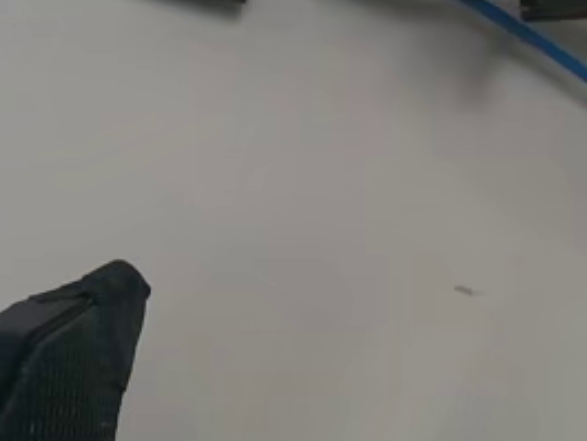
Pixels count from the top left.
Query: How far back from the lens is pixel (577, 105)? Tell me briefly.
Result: Maybe 30.8 centimetres.
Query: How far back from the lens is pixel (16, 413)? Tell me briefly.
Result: Maybe 7.1 centimetres.
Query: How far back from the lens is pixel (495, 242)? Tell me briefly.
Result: Maybe 25.2 centimetres.
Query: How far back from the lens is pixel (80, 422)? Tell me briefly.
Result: Maybe 8.4 centimetres.
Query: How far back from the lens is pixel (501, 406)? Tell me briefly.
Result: Maybe 21.1 centimetres.
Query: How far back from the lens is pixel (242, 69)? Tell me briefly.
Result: Maybe 27.9 centimetres.
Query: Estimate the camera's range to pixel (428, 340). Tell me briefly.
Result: Somewhere near 22.0 centimetres.
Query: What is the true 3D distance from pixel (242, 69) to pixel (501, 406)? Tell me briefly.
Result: My estimate is 13.3 centimetres.
